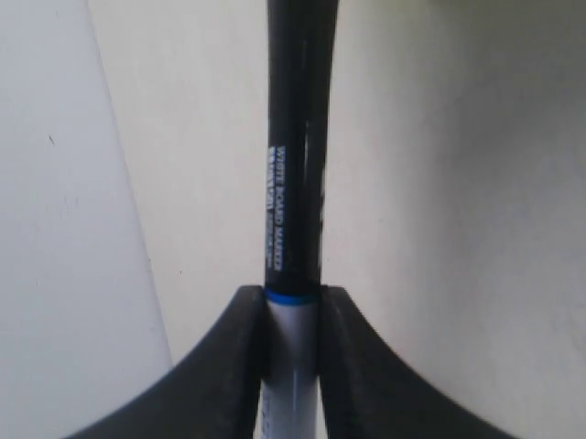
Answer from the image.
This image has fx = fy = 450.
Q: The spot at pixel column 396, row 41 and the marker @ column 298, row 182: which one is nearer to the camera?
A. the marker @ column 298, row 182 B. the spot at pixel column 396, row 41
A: A
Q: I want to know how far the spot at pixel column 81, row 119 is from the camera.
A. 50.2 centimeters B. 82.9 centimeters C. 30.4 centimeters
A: C
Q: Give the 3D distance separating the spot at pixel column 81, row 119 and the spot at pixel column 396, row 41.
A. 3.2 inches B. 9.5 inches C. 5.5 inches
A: B
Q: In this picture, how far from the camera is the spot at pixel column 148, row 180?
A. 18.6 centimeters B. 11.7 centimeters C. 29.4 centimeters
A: C
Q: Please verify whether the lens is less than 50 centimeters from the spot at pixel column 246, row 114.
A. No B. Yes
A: B
